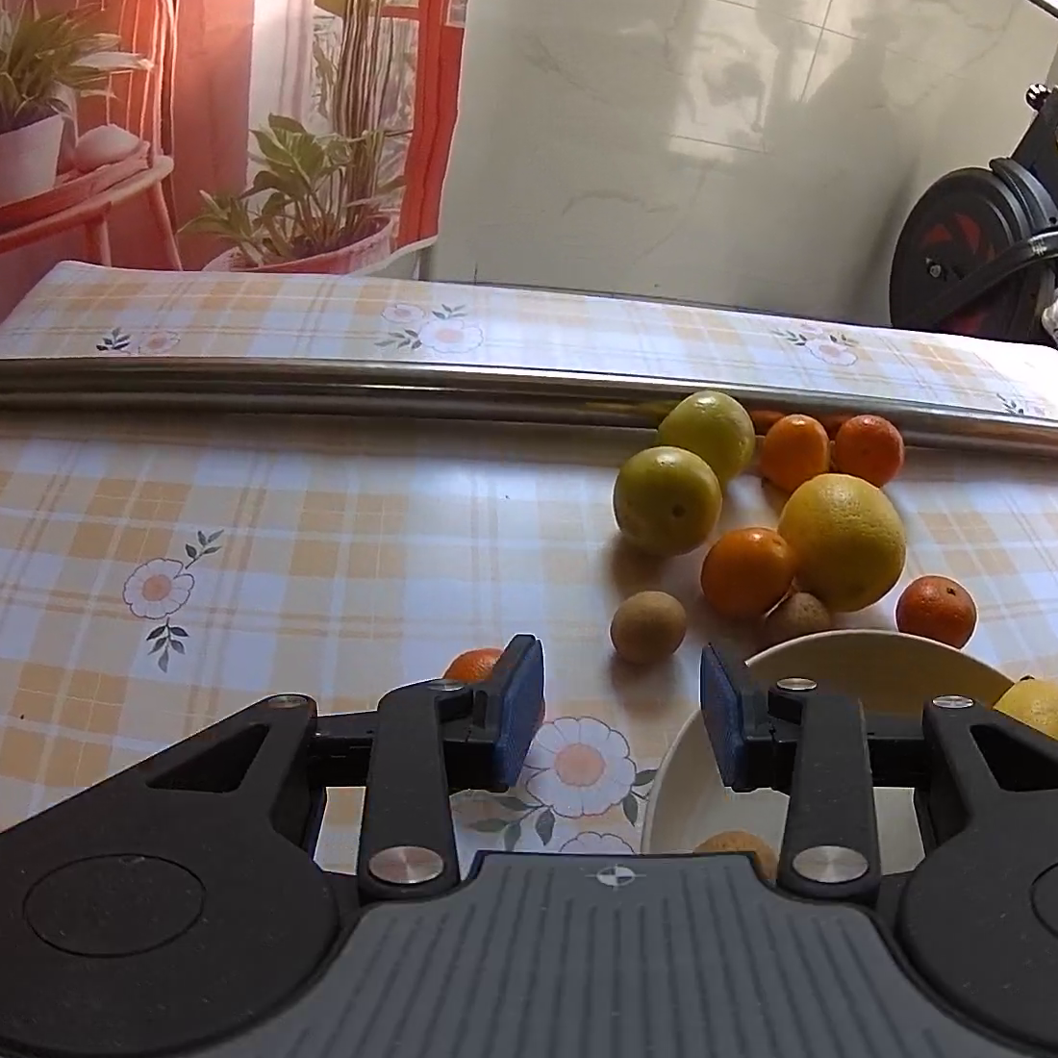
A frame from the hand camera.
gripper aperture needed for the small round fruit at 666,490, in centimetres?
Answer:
roughly 4.5 centimetres
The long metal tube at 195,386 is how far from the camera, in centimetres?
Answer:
roughly 31.2 centimetres
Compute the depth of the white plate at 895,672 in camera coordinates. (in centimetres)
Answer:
roughly 26.9 centimetres
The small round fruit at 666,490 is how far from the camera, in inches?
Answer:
roughly 11.6 inches
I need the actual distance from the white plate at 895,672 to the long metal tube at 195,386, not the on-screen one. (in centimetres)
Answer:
roughly 34.7 centimetres
